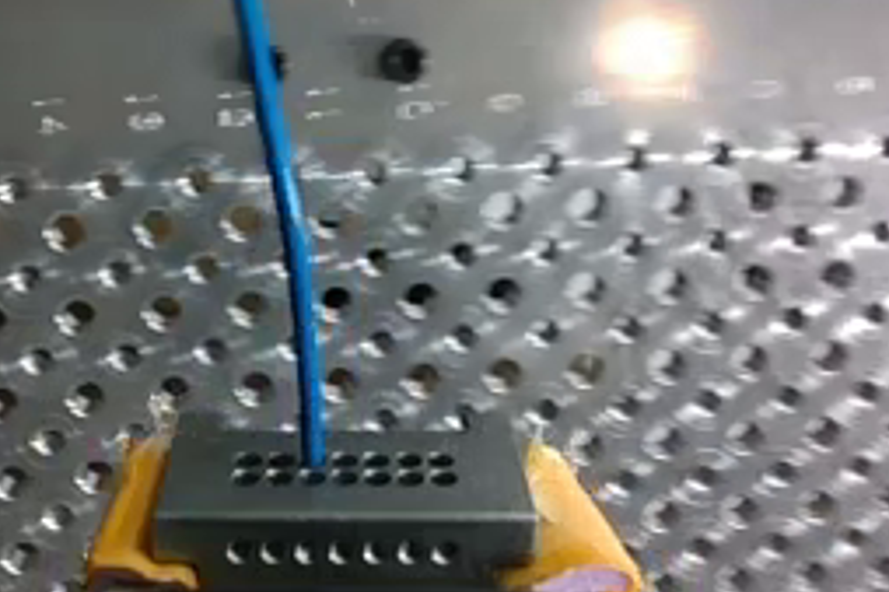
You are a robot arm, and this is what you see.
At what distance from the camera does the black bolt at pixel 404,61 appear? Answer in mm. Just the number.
230
